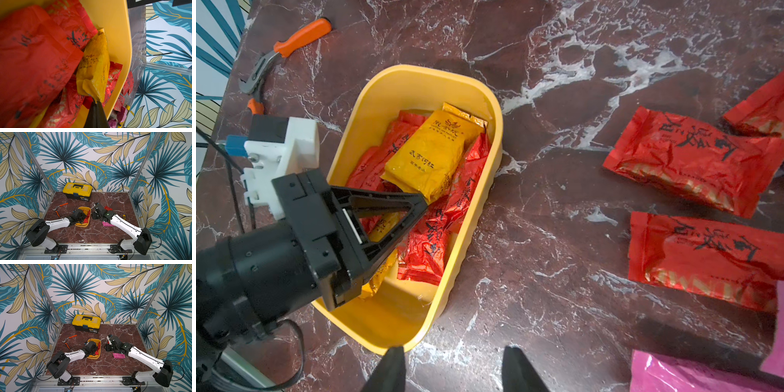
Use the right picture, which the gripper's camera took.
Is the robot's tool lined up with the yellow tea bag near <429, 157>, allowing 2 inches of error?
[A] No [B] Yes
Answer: B
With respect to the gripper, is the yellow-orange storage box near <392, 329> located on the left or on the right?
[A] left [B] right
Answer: A
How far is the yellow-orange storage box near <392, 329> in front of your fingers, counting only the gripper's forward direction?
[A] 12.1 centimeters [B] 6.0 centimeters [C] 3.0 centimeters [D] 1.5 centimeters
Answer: A
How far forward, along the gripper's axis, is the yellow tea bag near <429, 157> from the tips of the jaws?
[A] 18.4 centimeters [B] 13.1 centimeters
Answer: A
